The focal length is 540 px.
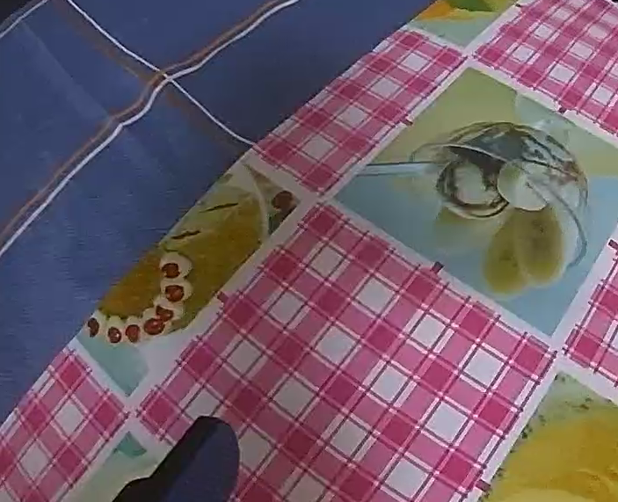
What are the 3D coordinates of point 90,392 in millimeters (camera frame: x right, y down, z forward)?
(-96, 58, 213)

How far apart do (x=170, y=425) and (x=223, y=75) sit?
0.190 meters

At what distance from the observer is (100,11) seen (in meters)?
0.351

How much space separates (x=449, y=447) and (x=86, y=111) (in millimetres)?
266

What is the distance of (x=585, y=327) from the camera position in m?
0.200

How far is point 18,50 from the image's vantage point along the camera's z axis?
34.4cm

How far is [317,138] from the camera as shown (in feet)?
0.866

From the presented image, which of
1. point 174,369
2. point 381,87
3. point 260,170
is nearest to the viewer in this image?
point 174,369

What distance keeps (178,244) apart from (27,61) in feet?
0.711

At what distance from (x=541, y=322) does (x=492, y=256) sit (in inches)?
1.41

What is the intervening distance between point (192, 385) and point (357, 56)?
7.69 inches

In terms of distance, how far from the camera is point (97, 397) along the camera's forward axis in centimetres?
21.2

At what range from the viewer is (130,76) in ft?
1.007

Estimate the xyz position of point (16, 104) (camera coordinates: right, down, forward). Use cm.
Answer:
(-20.0, -9.3, 31.2)

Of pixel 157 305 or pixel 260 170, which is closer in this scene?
pixel 157 305

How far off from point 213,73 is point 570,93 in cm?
20.2

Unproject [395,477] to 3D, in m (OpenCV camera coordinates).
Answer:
(0.028, 0.082, 0.183)

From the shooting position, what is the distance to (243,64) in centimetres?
29.9

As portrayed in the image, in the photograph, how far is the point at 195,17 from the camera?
1.078ft

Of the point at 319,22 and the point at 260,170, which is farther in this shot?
the point at 319,22

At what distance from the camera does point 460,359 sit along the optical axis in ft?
0.660

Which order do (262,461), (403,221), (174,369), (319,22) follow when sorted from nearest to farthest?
(262,461) → (174,369) → (403,221) → (319,22)

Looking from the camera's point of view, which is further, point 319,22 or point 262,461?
point 319,22
